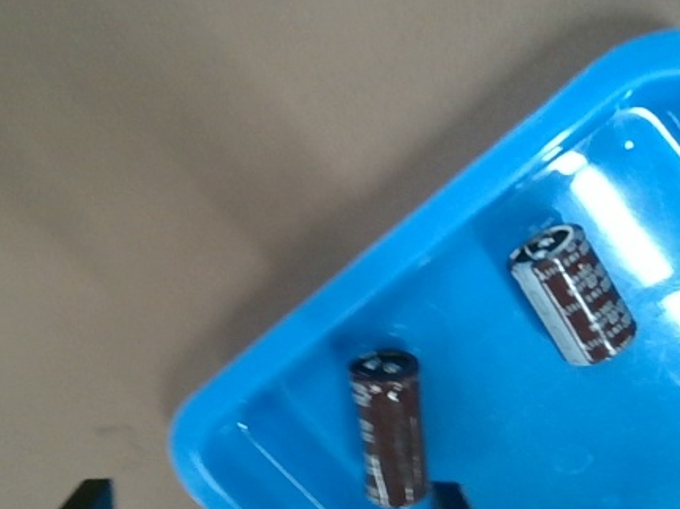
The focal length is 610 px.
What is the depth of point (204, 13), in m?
0.23
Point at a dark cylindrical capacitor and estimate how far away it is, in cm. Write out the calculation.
Pixel: (559, 271)
Edge pixels: (537, 234), (609, 356)
Size in pixels = √((609 − 537)² + (356 − 234)²) = 142 px
True size ≈ 5.2 cm
Distance = focal length × true size ÷ size in pixels = 610 × 5.2 ÷ 142 = 22.3 cm
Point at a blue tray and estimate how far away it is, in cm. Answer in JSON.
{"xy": [671, 150], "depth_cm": 22.4}
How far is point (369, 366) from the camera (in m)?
0.25
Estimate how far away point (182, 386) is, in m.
0.29
